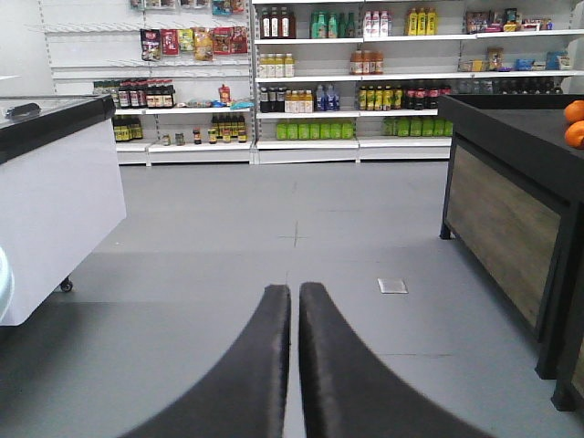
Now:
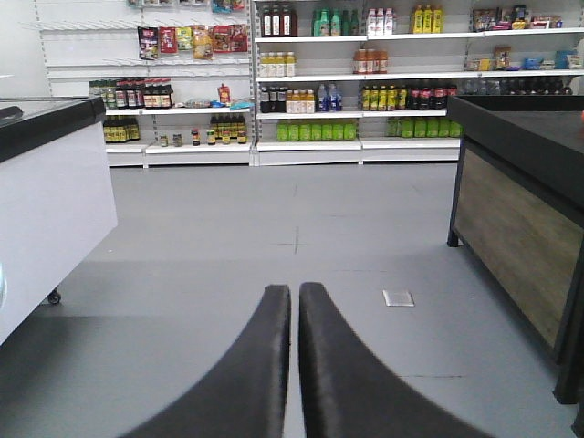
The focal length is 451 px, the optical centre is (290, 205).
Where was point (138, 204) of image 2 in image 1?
[142, 201]
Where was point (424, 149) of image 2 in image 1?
[419, 147]
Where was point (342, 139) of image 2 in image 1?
[340, 138]
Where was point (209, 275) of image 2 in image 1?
[212, 265]
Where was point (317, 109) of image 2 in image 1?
[315, 109]
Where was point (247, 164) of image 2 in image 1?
[248, 162]
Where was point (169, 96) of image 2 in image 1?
[171, 96]
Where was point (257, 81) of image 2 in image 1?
[257, 82]
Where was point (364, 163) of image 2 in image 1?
[361, 161]
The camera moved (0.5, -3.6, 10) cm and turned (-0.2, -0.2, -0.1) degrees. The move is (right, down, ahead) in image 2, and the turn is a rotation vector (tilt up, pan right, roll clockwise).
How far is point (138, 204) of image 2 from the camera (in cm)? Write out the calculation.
Match in image 1: (142, 201)
Lens distortion: small
With the camera's turn undone = (142, 201) rotated by (0.2, 0.2, 0.1) degrees = (144, 199)
Disparity in x = 144 - 138 = 6 px, too small to triangulate
Estimated depth ≈ 298.9 cm
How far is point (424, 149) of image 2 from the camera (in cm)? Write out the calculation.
Match in image 1: (419, 147)
Lens distortion: small
With the camera's turn undone = (419, 147) rotated by (0.2, 0.2, 0.1) degrees = (421, 146)
Disparity in x = 421 - 424 = -3 px, too small to triangulate
Estimated depth ≈ 371.1 cm
